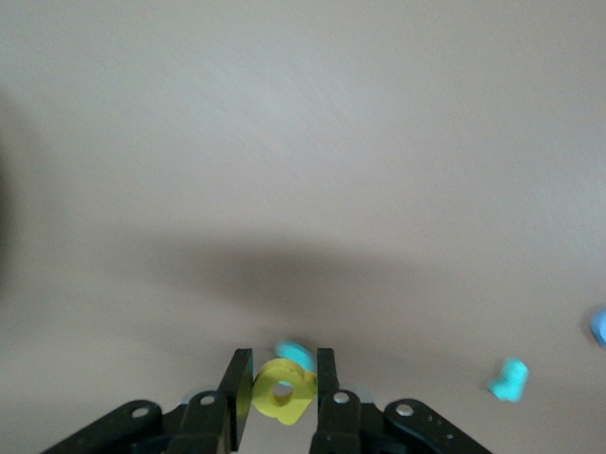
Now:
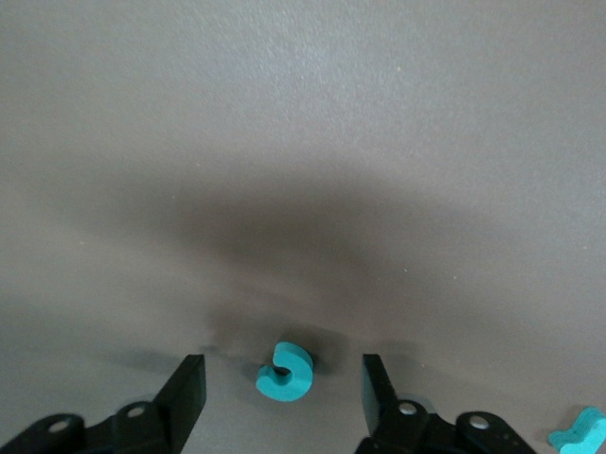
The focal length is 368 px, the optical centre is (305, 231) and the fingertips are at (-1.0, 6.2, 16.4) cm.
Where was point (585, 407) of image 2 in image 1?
[506, 357]
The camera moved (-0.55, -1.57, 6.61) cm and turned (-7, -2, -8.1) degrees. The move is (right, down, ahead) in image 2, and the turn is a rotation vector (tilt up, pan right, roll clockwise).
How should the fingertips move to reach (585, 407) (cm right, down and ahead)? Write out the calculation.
Same point in image 1: (506, 357)
Lens distortion: small
Without the rotation = (506, 357) rotated by (7, 2, 8.1) degrees = (498, 338)
Shift in x = 498 - 585 = -87 px
Pixels from centre = 498 - 305 = 193 px
Depth = (focal length * move right - pixels from centre * move ahead) / shift = (368 * (-0.55) - 193 * 6.61) / (-87) = (-202.4 - 1275.73) / (-87) = -1478.13 / (-87) = 17.0 cm
Right of the camera = (x - centre x) * depth / focal length = (585 - 305) * 17.0 / 368 = 12.9 cm
Down from the camera = (y - centre y) * depth / focal length = (407 - 231) * 17.0 / 368 = 8.1 cm
Offset = (right, down, depth) - fingertips = (12.9, 8.1, 17.0) - (-1.0, 6.2, 16.4) = (13.9, 1.9, 0.6) cm
If I closed now, would that point be between the fingertips? no
